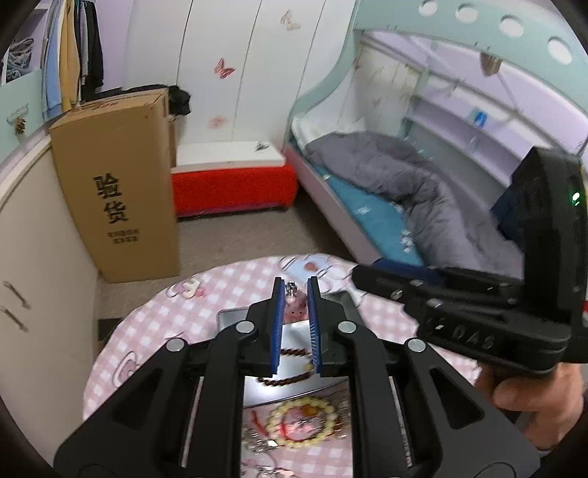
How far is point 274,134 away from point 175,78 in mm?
785

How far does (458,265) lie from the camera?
63.9 centimetres

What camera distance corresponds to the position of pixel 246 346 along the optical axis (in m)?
0.072

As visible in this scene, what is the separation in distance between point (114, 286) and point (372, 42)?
2.218 metres

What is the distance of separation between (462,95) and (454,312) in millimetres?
2047

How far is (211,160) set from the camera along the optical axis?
3.798 feet

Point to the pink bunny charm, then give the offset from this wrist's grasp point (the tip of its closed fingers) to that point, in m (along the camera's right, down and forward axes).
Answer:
(297,311), offset (0.001, 0.012, -0.009)

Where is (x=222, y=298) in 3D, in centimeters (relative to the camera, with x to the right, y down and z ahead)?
(-9.4, 9.0, 26.8)

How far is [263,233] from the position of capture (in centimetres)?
138.5

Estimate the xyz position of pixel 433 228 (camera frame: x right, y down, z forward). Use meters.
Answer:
(0.558, 0.007, 0.800)

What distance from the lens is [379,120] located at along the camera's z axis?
172.0cm

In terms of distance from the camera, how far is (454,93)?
1.289 metres

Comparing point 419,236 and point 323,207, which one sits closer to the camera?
point 419,236

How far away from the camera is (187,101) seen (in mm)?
984

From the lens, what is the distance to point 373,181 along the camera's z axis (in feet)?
3.667

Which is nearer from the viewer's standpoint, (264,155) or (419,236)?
(419,236)

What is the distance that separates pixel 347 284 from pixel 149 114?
68.9 centimetres

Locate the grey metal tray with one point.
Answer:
(232, 316)
